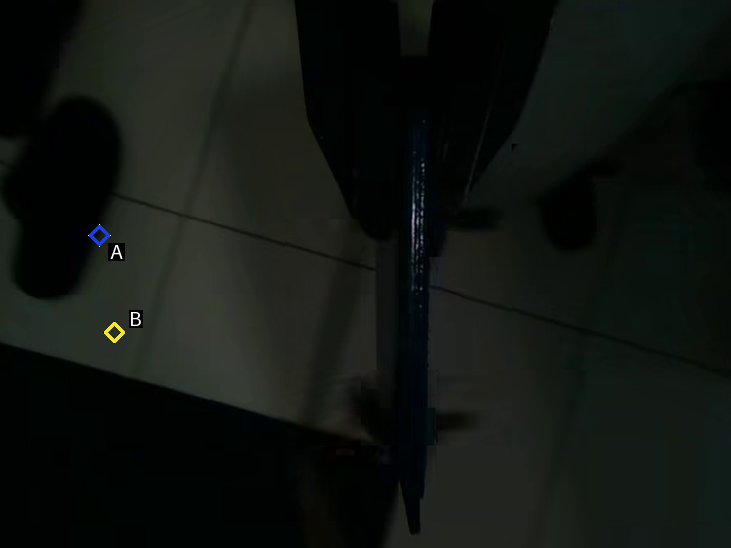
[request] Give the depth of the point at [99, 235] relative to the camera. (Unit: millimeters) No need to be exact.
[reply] 616 mm
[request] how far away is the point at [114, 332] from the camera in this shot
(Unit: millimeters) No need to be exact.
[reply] 616 mm
